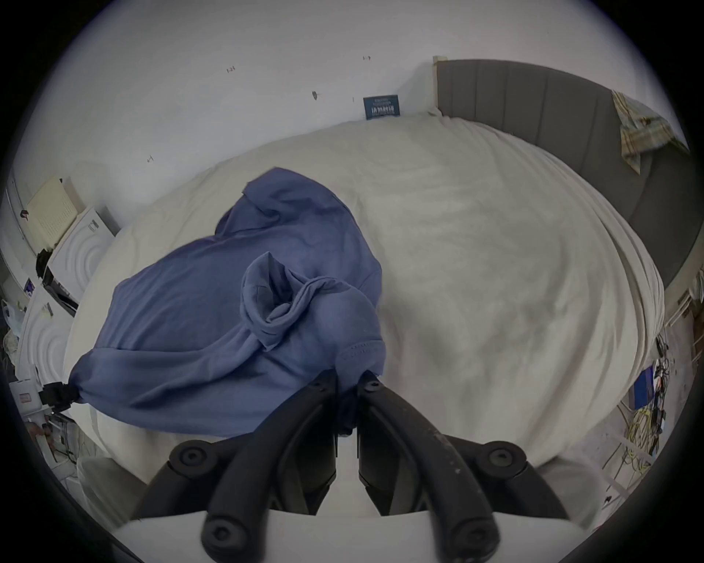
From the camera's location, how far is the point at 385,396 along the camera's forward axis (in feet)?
0.25

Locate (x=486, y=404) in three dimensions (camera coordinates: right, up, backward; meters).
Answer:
(0.097, -0.089, -0.114)

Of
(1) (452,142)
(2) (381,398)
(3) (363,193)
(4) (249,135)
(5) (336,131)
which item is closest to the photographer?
(2) (381,398)

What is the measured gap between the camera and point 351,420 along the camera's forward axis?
0.276ft

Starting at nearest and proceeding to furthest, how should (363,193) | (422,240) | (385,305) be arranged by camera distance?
(385,305)
(422,240)
(363,193)

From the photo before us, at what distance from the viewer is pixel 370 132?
53.0 centimetres

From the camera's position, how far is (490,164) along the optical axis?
292mm

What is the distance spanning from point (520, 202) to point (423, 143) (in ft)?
0.91

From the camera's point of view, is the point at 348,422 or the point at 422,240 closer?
the point at 348,422

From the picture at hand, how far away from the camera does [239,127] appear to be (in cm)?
72.3

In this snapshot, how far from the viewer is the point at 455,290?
0.572 ft

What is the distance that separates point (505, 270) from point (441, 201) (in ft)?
0.41

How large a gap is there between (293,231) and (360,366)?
18.6 cm

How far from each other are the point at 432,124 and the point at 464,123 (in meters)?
0.12

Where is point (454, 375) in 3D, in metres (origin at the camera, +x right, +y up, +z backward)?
(0.076, -0.069, -0.133)

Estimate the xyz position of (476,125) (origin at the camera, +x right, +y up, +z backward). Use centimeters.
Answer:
(40.6, 51.1, -46.8)

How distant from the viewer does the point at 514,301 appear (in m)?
0.15

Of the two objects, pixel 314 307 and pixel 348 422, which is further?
pixel 314 307

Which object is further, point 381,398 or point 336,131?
point 336,131

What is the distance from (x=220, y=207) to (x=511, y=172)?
0.58 m

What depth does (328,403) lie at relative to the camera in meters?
0.08

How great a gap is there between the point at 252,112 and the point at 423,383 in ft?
3.77

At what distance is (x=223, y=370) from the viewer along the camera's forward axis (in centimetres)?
14.9
